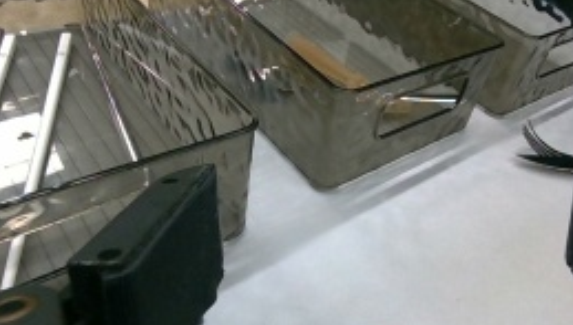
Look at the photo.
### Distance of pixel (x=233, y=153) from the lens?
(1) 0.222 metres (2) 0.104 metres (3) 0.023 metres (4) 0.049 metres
(1)

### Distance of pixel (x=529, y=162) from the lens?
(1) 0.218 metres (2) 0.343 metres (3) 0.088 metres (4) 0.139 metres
(2)

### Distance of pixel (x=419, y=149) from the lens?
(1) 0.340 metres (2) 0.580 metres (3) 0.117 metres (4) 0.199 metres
(1)

